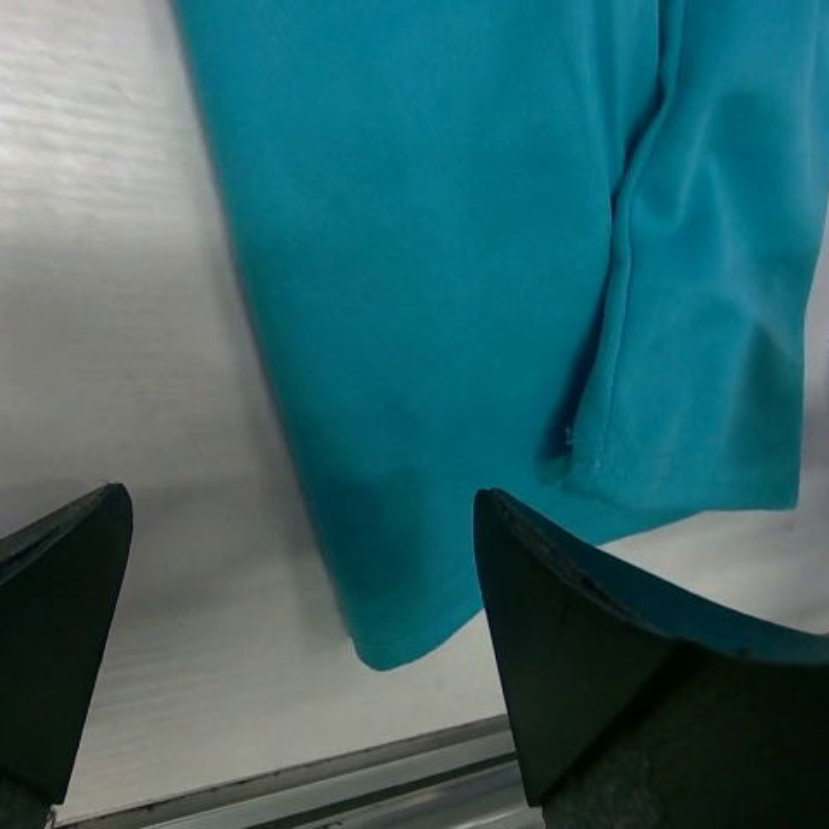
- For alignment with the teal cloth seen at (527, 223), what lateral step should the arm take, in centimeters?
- It comes to 5.7 centimeters to the right.
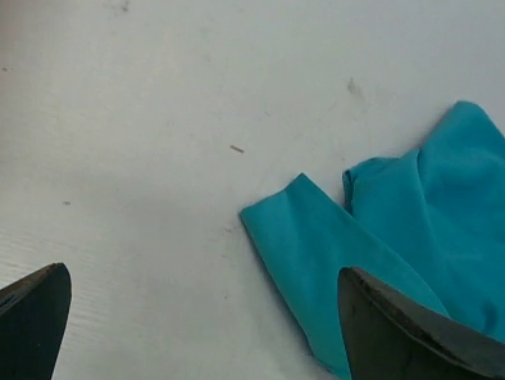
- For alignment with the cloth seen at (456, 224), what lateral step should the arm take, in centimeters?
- It comes to 19.7 centimeters to the right.
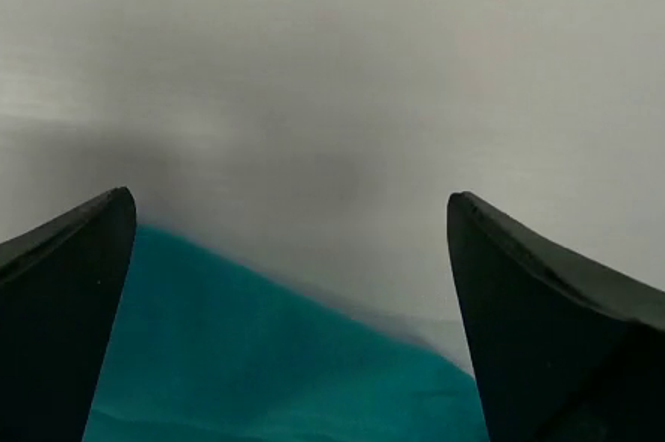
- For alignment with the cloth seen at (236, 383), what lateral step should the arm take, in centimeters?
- It comes to 2.0 centimeters to the left.
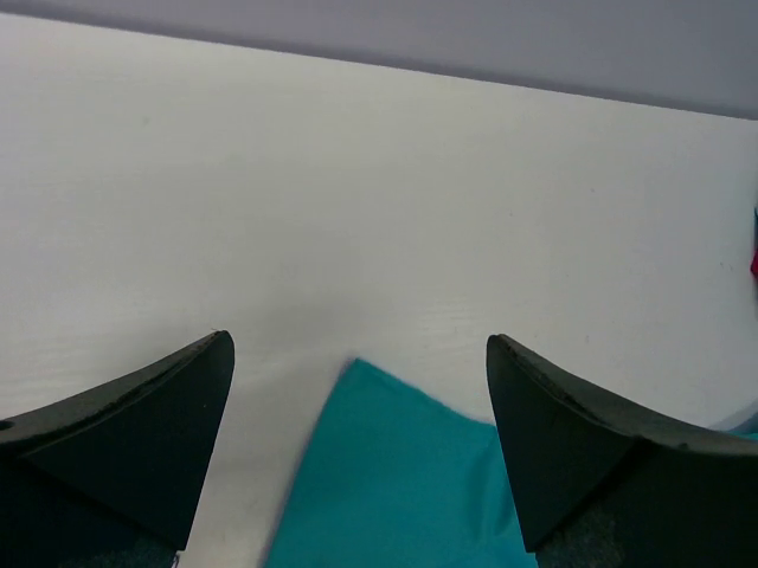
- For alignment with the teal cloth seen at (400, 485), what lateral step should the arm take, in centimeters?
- It comes to 2.0 centimeters to the right.
